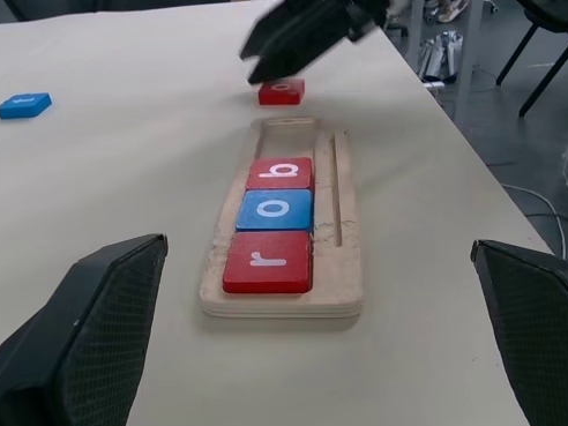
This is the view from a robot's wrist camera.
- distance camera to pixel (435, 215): 20.7 cm
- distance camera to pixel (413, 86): 33.8 cm
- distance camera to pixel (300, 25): 28.7 cm
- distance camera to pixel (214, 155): 27.5 cm
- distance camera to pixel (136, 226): 21.9 cm
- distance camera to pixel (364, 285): 17.2 cm
